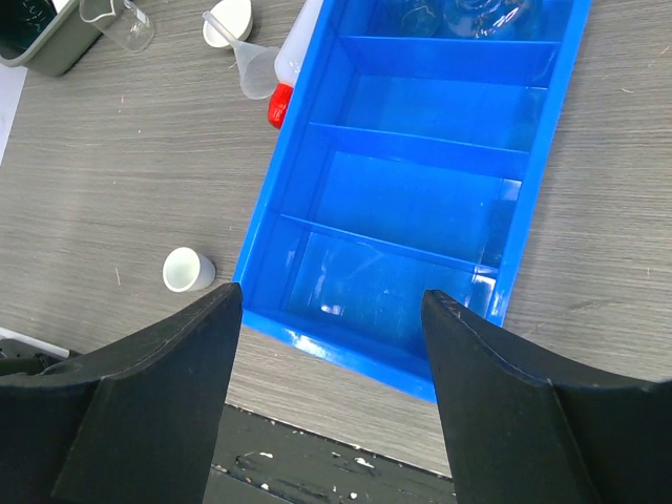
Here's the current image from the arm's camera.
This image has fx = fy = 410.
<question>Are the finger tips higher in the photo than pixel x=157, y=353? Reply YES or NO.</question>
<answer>YES</answer>
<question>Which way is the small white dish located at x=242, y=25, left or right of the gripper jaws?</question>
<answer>left</answer>
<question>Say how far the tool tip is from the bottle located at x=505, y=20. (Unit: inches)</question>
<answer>approximately 13.4 inches</answer>
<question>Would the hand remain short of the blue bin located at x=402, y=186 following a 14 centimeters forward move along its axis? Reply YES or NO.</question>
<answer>YES</answer>
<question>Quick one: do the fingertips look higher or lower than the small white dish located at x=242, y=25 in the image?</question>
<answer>lower</answer>
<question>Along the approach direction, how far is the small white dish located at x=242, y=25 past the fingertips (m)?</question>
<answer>approximately 0.411 meters</answer>
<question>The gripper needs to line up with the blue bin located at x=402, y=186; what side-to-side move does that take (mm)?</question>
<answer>60 millimeters right</answer>
